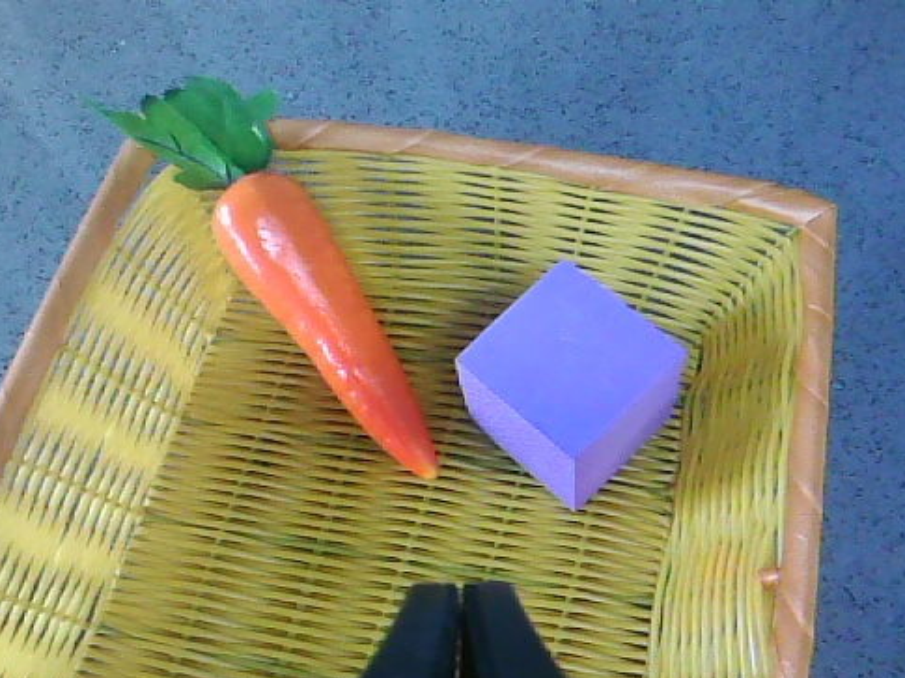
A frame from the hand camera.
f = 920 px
1. how far is the toy carrot located at (320, 309) from the purple cube located at (575, 380) in real life
A: 10.9 cm
B: 4.9 cm
C: 7.3 cm
A
2. In this image, is the purple cube narrower than 4 cm?
A: Yes
B: No
B
